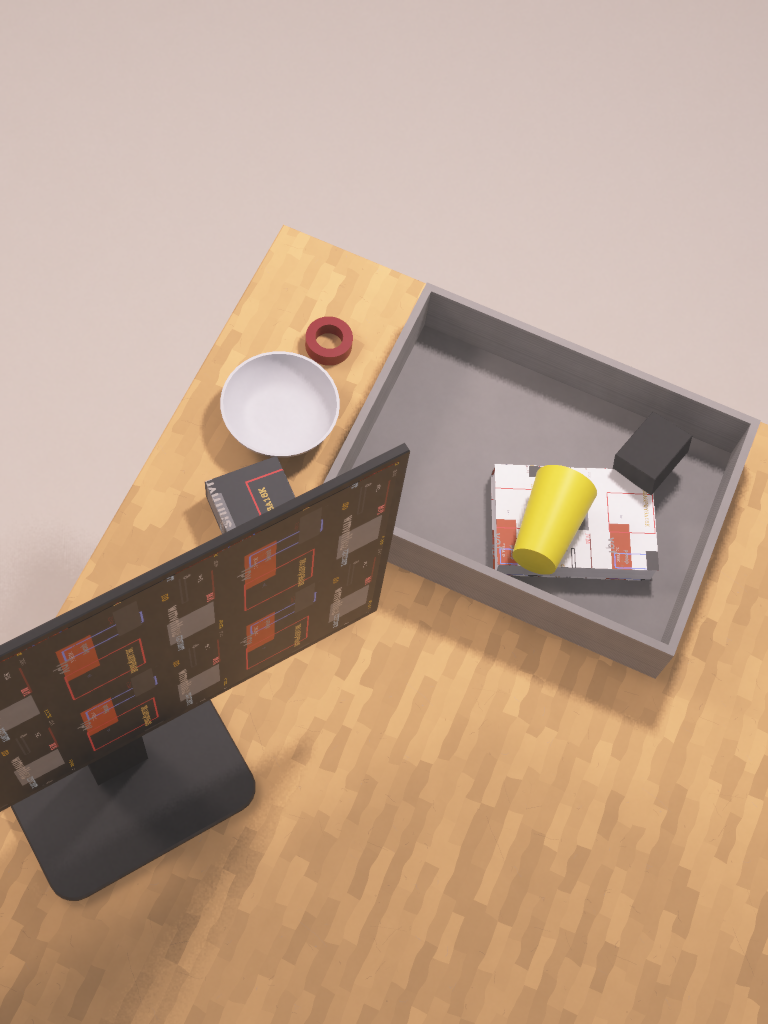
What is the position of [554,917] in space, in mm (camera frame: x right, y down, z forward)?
(167, 398, 1403)

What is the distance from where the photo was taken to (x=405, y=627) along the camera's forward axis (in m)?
1.52

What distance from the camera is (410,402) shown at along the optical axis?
162.5cm

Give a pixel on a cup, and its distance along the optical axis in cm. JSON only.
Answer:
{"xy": [552, 517], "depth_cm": 147.4}

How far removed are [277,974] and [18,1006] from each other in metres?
0.24

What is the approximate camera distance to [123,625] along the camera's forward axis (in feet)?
3.47

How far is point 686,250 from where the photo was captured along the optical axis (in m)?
2.75

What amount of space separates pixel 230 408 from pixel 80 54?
1533 millimetres

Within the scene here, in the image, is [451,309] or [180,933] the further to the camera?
[451,309]

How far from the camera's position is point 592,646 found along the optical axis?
4.953 feet

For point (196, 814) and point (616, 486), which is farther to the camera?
point (616, 486)

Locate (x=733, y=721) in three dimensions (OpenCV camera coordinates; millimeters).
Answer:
(367, 220, 1501)

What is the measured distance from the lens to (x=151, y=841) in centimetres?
139.3

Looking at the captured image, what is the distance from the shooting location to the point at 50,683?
3.533 ft

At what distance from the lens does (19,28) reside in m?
2.84

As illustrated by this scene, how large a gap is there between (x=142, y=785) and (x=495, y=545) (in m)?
0.45

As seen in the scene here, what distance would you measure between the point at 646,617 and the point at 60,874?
659 mm

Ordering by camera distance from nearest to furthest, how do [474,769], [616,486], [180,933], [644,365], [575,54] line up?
[180,933]
[474,769]
[616,486]
[644,365]
[575,54]
